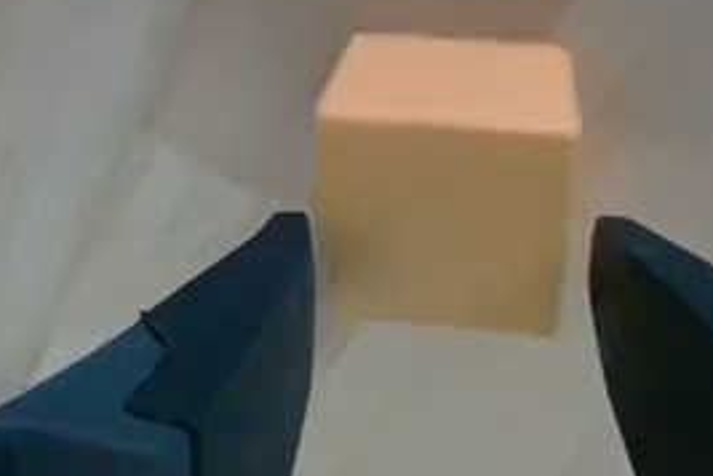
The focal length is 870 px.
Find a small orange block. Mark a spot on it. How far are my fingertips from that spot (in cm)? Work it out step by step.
Where the fingertips would meet: at (456, 263), depth ≈ 11.0 cm
Small orange block: at (444, 177), depth ≈ 10.0 cm
Ahead = object depth − fingertip depth = 10.0 − 11.0 = -1.0 cm
Right of the fingertips ≈ -0.2 cm
Down from the fingertips ≈ -1.1 cm
Total distance = √(ahead² + right² + down²) = √((-1.0)² + (-0.2)² + (-1.1)²) = 1.5 cm
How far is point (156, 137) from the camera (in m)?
0.139
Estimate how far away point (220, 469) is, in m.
0.062
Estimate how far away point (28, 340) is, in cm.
16.0
